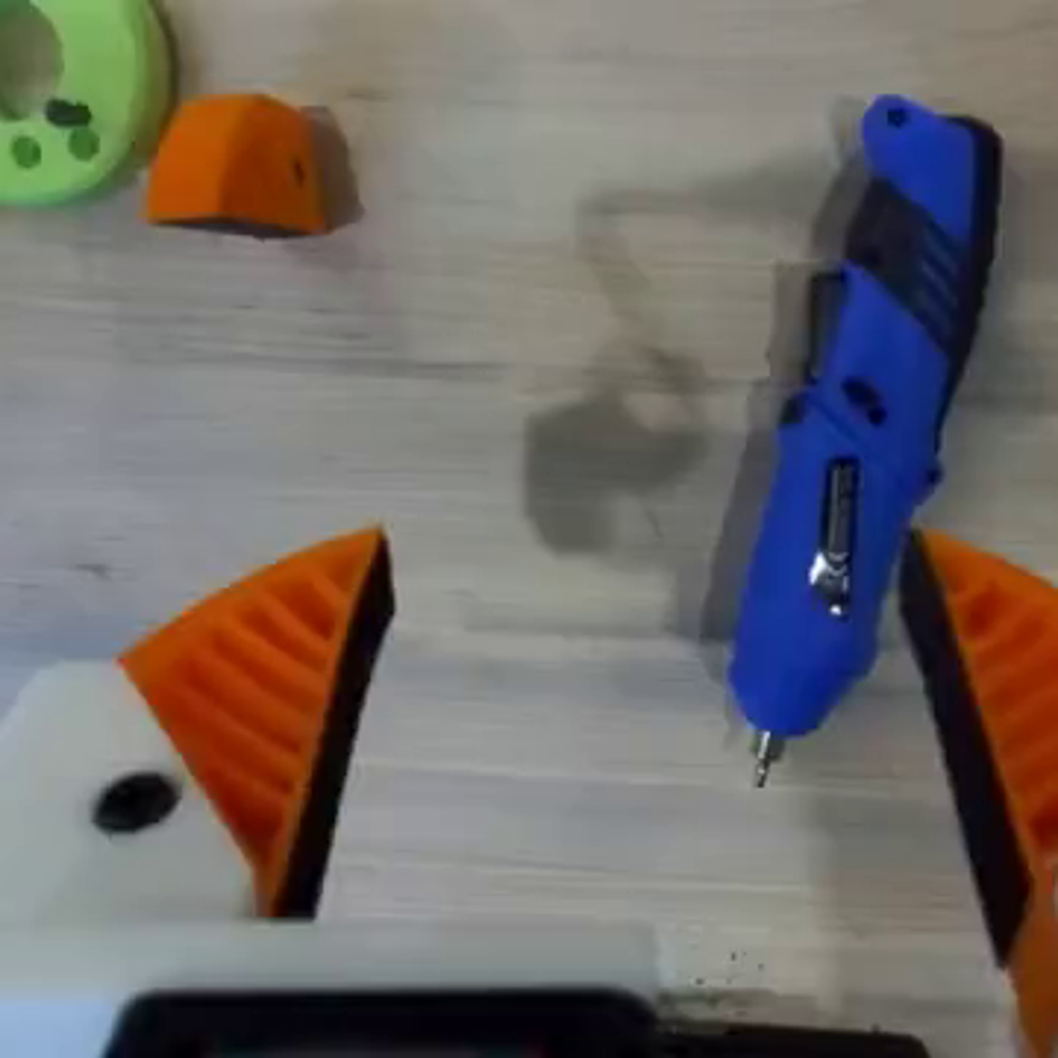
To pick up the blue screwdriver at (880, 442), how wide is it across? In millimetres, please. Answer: 52 millimetres.
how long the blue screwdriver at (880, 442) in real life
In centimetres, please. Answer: 20 centimetres.
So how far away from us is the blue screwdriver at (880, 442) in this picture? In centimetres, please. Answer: 33 centimetres.
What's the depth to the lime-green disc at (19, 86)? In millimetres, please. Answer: 354 millimetres.
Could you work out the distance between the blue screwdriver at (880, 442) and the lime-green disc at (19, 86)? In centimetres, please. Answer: 30 centimetres.
